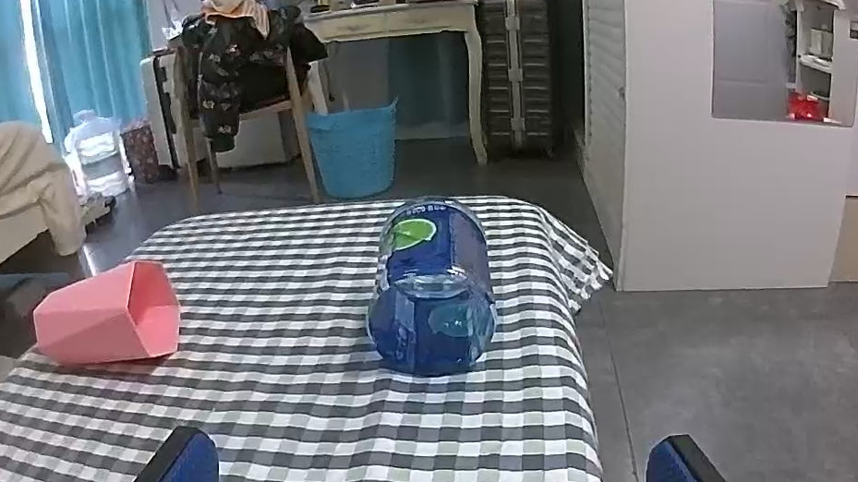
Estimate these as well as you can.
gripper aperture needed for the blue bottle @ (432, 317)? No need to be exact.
About 0.06 m, judging by the image.
